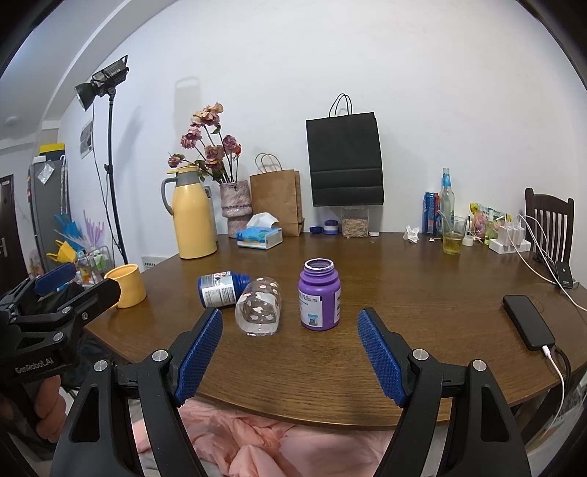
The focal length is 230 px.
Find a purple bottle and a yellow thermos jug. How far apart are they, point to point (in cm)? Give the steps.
Purple bottle: pixel (318, 285), depth ~ 30.3 cm
Yellow thermos jug: pixel (190, 209), depth ~ 66.4 cm
Difference in the image plane ~ 39.7 cm
Depth difference = 66.4 - 30.3 = 36.1 cm
Straight-line distance = sqrt(difference in the image plane**2 + depth difference**2) = sqrt(39.7**2 + 36.1**2) = 53.7 cm
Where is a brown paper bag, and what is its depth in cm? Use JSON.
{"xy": [276, 194], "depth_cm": 87.5}
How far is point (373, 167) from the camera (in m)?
0.664
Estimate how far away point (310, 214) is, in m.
0.921
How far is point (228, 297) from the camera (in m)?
0.384
